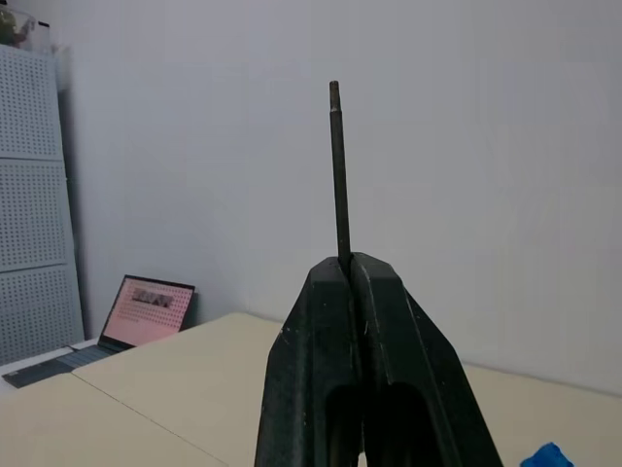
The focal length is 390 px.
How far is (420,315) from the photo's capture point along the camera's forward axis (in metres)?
0.071

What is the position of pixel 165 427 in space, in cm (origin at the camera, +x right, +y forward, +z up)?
(-18.6, 50.8, -25.6)

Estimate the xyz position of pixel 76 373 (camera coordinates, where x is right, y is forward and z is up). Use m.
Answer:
(-0.405, 0.672, -0.242)

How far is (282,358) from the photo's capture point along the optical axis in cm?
6.4

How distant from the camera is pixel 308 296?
7.5 cm

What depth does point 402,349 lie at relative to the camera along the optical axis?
0.203 feet

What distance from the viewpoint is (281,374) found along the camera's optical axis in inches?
2.44

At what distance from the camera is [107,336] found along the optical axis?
3.765 feet

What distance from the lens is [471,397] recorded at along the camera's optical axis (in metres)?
0.060

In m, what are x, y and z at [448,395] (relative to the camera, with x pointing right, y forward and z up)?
(0.022, 0.059, -0.025)

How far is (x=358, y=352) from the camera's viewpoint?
0.208 feet

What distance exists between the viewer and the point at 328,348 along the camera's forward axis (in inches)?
2.44
